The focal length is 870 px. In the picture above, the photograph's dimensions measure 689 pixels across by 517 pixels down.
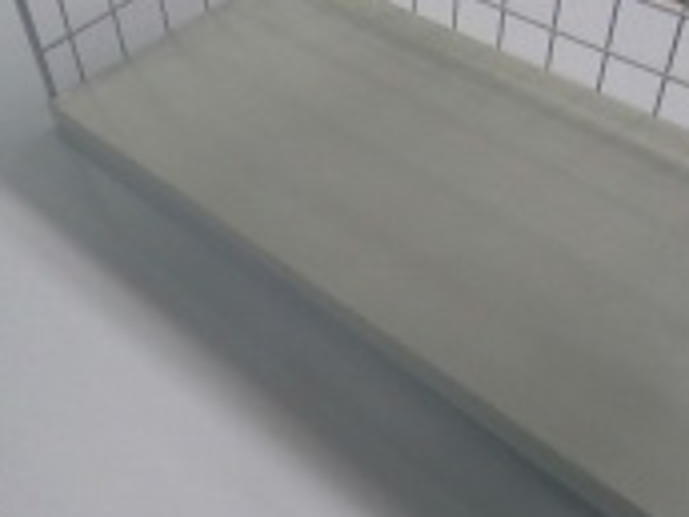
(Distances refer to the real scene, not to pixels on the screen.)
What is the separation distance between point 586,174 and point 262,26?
0.170 m

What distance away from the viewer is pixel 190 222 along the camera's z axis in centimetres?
34.2

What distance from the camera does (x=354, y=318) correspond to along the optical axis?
0.290 m

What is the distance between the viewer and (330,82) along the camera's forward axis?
0.379 metres

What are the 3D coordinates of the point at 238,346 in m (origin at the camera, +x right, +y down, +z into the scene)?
(-0.037, 0.031, 0.299)

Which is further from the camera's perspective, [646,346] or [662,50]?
[662,50]

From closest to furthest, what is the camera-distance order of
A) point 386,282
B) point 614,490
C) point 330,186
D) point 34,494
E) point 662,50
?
point 614,490, point 34,494, point 386,282, point 330,186, point 662,50

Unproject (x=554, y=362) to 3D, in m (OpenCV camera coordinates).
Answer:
(0.065, 0.033, 0.271)

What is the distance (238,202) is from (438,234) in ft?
0.249

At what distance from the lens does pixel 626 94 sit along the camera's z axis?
0.374m

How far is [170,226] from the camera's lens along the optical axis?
1.117 feet

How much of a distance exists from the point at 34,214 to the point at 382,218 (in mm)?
143

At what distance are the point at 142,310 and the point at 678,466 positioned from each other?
18.5 centimetres

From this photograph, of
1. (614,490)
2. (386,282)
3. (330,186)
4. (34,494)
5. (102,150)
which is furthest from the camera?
(102,150)

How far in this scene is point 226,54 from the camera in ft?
1.304

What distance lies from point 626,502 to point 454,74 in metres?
0.203

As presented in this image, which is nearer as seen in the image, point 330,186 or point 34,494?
point 34,494

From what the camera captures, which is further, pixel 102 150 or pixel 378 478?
pixel 102 150

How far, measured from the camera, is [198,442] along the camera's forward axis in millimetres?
273

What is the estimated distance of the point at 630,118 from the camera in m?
0.351

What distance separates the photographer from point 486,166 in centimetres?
33.6

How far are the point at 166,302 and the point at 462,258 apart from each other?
0.351 ft

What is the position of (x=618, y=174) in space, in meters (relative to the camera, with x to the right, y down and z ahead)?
(0.102, -0.031, 0.330)
